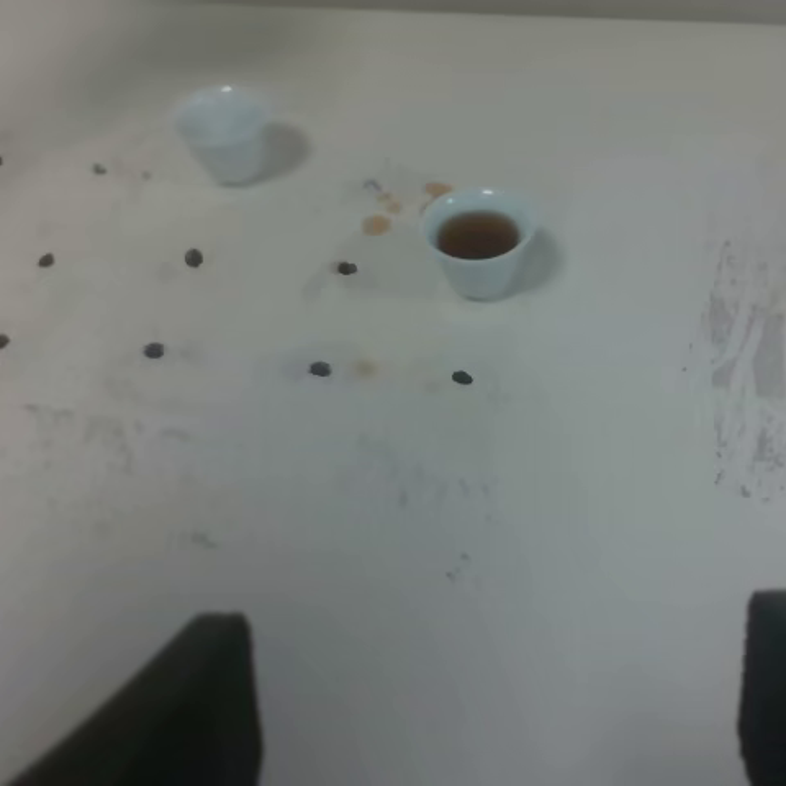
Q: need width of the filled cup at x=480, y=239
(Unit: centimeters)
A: Approximately 5.3 centimeters.
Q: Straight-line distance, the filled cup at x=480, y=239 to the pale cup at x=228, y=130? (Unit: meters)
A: Around 0.192 meters.
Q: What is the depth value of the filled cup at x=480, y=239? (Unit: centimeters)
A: Around 52.0 centimeters.
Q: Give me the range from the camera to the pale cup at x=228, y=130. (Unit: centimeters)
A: The depth is 60.8 centimeters.
